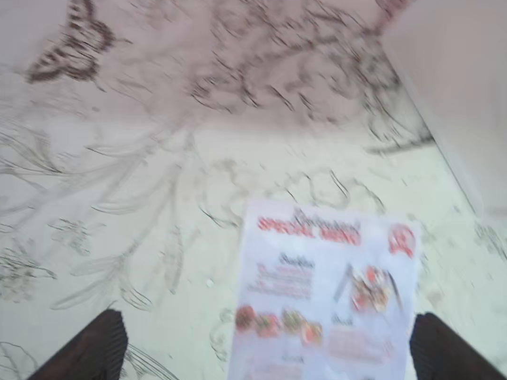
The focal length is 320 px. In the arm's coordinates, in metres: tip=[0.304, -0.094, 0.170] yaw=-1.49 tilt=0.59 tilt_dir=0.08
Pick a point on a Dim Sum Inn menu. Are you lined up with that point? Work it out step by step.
Dim Sum Inn menu: pixel (324, 314)
Spot straight below the gripper: (269, 243)
Error right in the picture: about 0.043 m
Error up in the picture: about -0.053 m
Picture right, in the arm's axes = (cos(yaw), sin(yaw)) = (cos(-1.49), sin(-1.49)) = (0.081, -0.997)
Picture up, in the arm's axes = (-sin(yaw), cos(yaw)) = (0.997, 0.081)
Move = error right * picture right + error up * picture up = 0.043 * (0.081, -0.997) + (-0.053) * (0.997, 0.081) = (-0.049, -0.047) m
Goal = tip + move = (0.304, -0.094) + (-0.049, -0.047) = (0.255, -0.141) m
Distance to move = sqrt((-0.049)^2 + (-0.047)^2) = 0.068 m
Lined up (within 0.02 m)? 0.068 >= 0.02, so no
